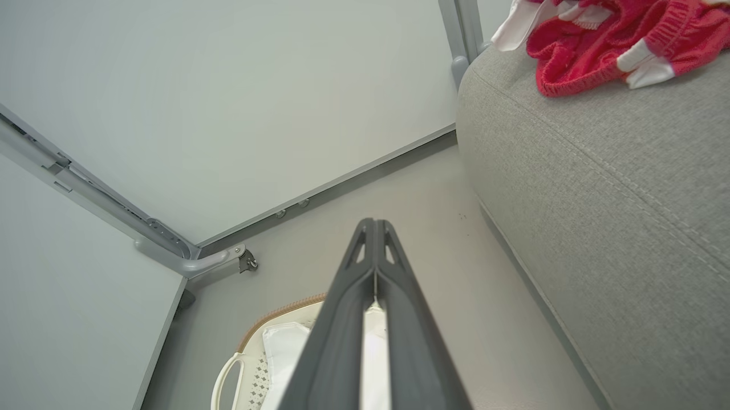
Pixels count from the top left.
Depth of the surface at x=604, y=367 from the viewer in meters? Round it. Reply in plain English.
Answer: Maybe 0.24 m.
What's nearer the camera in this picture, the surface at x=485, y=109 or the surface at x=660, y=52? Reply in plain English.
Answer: The surface at x=660, y=52 is closer.
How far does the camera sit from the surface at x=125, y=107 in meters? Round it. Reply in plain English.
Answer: The surface at x=125, y=107 sits about 0.64 m away.
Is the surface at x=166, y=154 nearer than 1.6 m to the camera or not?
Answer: yep
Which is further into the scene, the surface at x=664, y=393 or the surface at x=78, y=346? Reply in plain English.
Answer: The surface at x=78, y=346, it's more distant.
